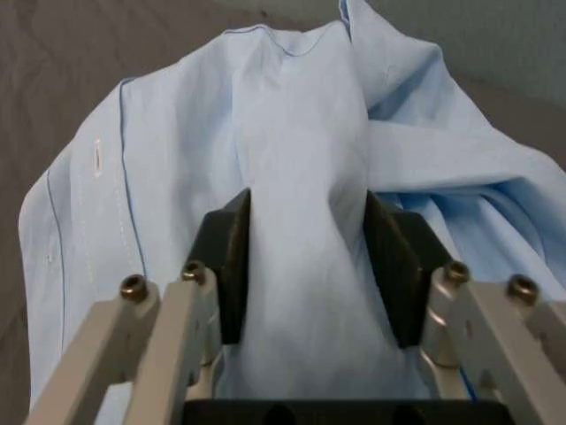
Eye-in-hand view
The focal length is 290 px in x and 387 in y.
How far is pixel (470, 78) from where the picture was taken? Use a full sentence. The distance between the lens and pixel (470, 78) is 331 millimetres.
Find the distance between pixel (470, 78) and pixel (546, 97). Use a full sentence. Pixel (470, 78) and pixel (546, 97) are 79 millimetres apart.
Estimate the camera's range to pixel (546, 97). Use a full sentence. Pixel (546, 97) appears at a camera distance of 318 millimetres.
